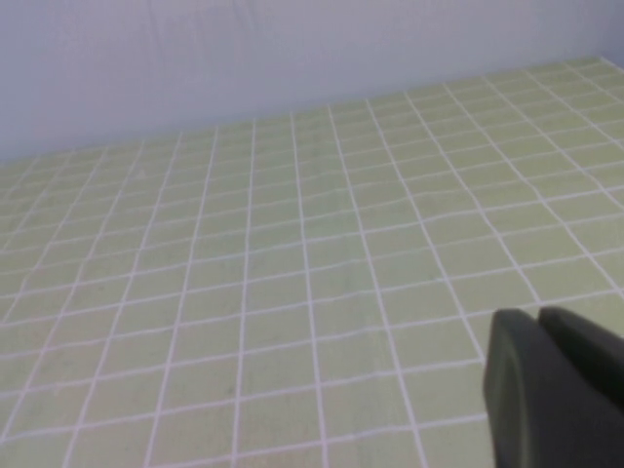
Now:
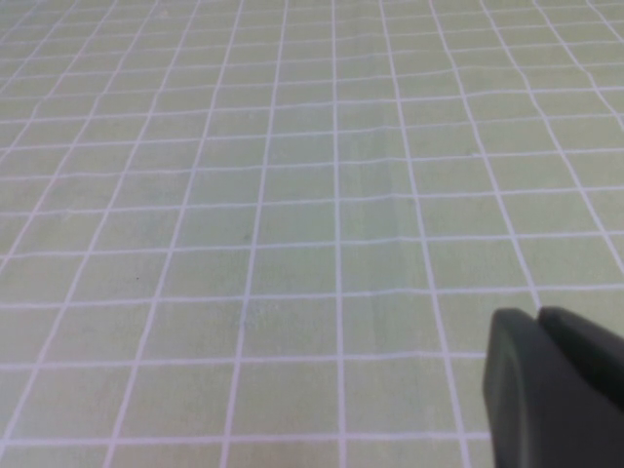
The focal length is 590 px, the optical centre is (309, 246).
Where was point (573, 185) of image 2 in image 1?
[533, 300]
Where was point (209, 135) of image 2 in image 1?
[188, 288]
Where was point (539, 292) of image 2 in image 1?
hidden
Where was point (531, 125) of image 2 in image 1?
[487, 243]
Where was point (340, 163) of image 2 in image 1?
[314, 301]
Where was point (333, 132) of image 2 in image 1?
[305, 270]
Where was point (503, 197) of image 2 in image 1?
[469, 319]
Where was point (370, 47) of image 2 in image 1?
[331, 184]
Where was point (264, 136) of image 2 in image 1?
[241, 283]
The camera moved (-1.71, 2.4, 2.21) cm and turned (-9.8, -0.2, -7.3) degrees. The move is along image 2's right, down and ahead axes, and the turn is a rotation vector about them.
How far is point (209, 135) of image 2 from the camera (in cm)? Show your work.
In image 1: (188, 288)
Lens distortion: small
Corrected for the turn = (188, 288) rotated by (9.8, 0.2, 7.3) degrees = (192, 171)
Parallax in y = 171 - 135 = 36 px
Pixels from centre = 171 - 246 = -75 px
Depth = (focal length * move down - pixels from centre * move ahead) / parallax = (590 * 2.4 - (-75) * 2.21) / 36 = (1416 - (-165.75)) / 36 = 1581.75 / 36 = 43.9 cm
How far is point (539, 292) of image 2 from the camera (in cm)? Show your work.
In image 1: hidden, so can't triangulate
Depth by eye ~ 30.6 cm
